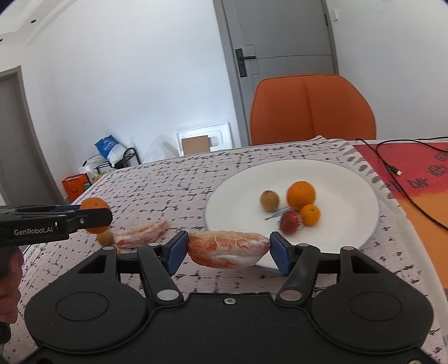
The width across the red fruit at pixel x=290, y=219 works out to 2.2 cm.
In this image, the depth of the white plate at pixel x=347, y=202 is roughly 23.2 cm.
The image puts the small orange at pixel x=301, y=193 at a depth of 24.0 cm.
